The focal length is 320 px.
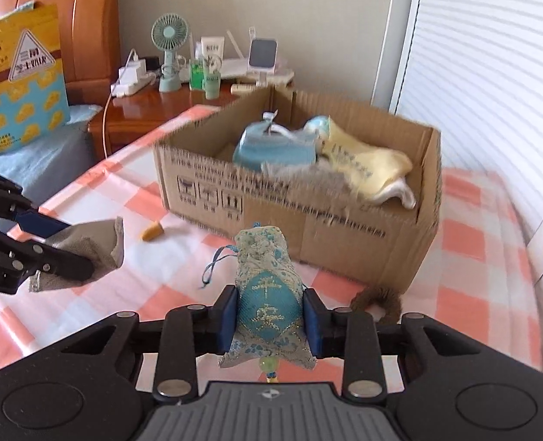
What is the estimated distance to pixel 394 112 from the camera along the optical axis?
3.051ft

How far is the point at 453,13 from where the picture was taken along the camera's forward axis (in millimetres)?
534

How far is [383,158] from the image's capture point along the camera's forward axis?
0.366 metres

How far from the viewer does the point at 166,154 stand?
27.0 centimetres

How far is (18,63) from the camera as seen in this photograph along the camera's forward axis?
0.476 metres

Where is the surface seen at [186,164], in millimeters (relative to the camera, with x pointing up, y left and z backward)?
(47, 73, -267)

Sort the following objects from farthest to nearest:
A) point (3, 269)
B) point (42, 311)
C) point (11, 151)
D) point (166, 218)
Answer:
point (11, 151) → point (166, 218) → point (42, 311) → point (3, 269)

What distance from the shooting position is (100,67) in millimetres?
708

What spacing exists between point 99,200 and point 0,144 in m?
0.505

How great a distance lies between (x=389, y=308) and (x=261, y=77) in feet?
2.266

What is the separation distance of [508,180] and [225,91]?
665 mm

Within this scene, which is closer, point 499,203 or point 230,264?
point 230,264

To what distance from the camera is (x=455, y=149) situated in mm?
591

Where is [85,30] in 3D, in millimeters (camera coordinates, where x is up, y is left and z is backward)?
(504, 494, -644)

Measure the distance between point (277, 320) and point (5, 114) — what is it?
75.9 cm

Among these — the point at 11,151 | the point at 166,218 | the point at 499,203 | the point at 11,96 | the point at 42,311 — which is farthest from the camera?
the point at 11,151

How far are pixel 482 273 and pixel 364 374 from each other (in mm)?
286

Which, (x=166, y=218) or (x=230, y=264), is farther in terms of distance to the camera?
(x=166, y=218)

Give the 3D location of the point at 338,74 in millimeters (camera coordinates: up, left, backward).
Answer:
(460, -213, -935)

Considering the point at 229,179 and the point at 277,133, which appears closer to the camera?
the point at 229,179

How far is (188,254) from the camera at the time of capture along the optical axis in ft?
0.926

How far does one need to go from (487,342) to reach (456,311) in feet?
0.139

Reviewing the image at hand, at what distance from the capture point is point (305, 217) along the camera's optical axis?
245 millimetres
